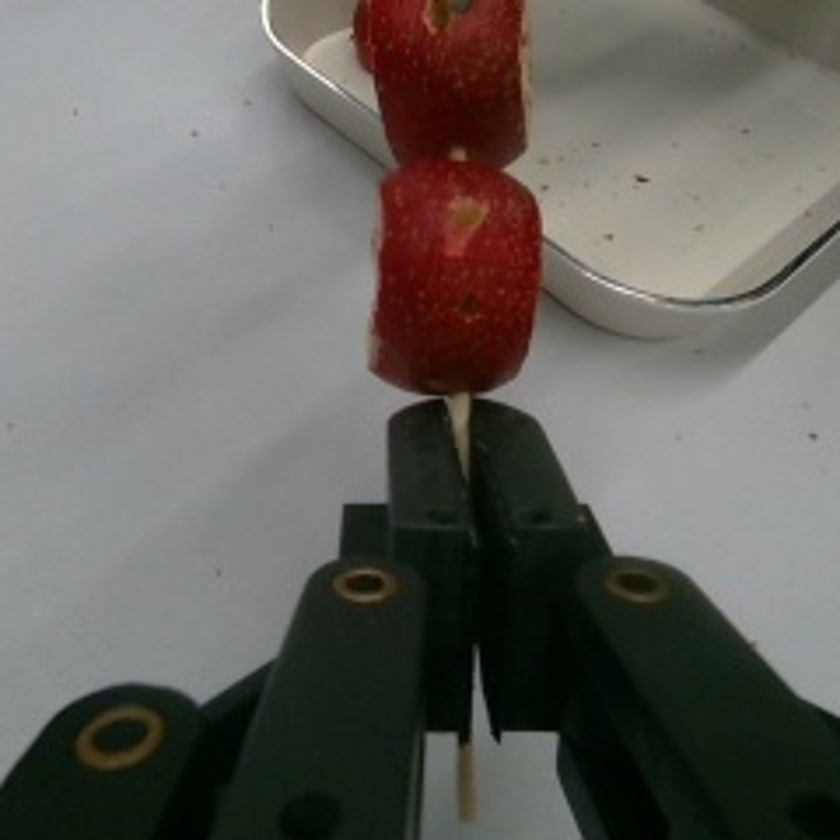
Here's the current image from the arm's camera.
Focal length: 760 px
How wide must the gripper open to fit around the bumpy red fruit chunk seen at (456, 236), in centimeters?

1.7 cm

